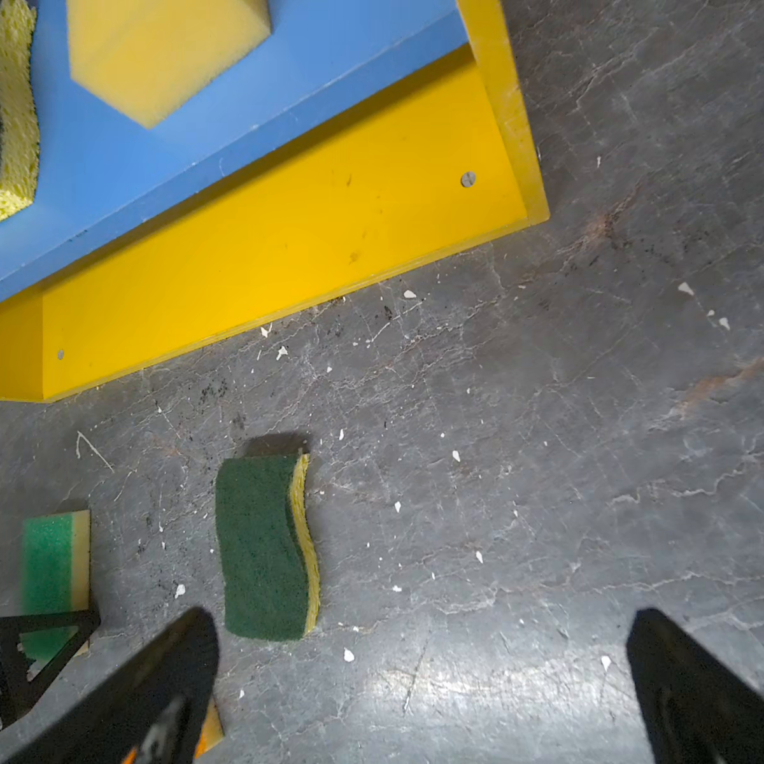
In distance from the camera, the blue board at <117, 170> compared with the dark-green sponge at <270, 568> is closer.
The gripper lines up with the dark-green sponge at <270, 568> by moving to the left.
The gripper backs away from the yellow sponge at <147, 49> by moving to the right.
